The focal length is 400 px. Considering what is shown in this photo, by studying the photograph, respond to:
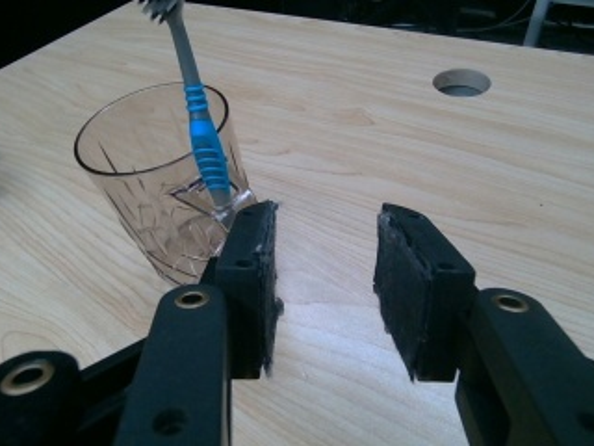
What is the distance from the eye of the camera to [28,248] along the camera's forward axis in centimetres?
29.5

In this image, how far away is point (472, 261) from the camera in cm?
24.0

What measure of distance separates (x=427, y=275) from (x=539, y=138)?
290 mm

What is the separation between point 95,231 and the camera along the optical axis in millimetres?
298

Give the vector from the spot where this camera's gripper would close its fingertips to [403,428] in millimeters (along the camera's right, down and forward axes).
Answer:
(41, 87, 71)

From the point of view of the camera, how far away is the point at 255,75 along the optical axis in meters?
0.428

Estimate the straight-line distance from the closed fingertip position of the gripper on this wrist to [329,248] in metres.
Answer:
0.148

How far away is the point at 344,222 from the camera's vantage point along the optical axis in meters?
0.273

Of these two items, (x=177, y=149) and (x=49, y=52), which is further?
(x=49, y=52)

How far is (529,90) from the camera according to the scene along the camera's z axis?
0.350m

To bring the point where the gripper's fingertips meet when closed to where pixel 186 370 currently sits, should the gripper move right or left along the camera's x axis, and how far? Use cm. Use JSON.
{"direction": "left", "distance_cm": 2.3}

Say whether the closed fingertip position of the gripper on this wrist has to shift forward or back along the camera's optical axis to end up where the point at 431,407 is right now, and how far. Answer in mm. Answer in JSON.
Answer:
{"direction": "forward", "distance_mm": 76}

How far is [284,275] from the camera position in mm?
249

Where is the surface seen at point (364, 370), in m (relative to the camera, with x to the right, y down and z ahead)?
(0.034, 0.075, 0.204)

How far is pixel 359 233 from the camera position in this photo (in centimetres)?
26.5

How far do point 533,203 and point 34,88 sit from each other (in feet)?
1.760

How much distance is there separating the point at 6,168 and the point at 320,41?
13.67 inches

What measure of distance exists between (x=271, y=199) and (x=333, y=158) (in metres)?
0.062

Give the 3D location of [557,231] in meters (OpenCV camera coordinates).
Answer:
(0.160, 0.005, 0.246)

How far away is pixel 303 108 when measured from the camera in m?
0.373

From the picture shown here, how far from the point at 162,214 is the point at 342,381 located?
0.121 meters

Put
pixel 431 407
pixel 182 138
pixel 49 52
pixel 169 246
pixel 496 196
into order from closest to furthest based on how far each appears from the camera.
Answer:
1. pixel 431 407
2. pixel 169 246
3. pixel 182 138
4. pixel 496 196
5. pixel 49 52

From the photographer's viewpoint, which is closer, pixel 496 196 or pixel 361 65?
pixel 496 196

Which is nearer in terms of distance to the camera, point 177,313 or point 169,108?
point 177,313

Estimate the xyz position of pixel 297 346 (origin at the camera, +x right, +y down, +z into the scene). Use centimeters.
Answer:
(0.1, 6.6, 21.7)

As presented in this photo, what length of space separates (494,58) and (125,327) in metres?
0.399

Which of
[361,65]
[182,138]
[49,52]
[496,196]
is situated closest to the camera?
[182,138]
